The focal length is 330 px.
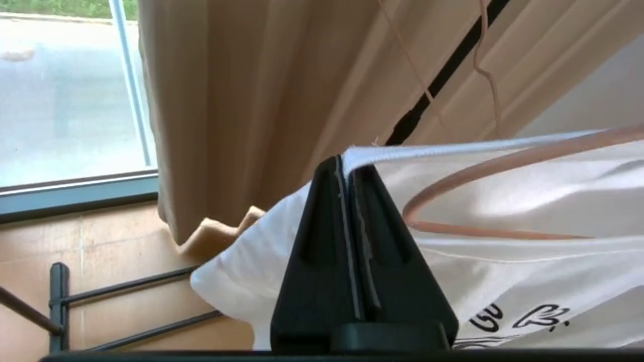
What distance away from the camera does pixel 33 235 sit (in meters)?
1.047

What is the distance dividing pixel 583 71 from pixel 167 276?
1.454 metres

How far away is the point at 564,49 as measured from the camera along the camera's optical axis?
2.834 feet

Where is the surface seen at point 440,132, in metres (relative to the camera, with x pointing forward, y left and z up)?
(1.064, -0.399, 0.164)

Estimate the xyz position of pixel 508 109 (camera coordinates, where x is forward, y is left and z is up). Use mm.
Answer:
(1046, -617, 238)

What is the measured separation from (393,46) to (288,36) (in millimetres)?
258

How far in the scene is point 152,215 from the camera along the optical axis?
3.932 ft

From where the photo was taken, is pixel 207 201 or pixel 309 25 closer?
pixel 309 25

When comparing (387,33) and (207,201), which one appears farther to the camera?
(207,201)

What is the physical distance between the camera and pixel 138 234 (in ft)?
3.746

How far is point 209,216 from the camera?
113.9cm

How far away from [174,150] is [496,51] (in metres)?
0.836

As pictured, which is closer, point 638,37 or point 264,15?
point 264,15

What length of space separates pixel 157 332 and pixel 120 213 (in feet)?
1.485

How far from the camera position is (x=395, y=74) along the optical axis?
2.680 feet

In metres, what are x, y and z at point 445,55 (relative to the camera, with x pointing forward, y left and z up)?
(0.797, -0.312, 0.312)

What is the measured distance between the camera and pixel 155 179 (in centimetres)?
123.3

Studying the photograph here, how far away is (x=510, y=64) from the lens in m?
0.875

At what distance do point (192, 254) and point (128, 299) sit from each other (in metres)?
0.233

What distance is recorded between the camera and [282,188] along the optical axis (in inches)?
45.18

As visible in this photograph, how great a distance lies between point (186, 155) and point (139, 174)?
0.529 metres
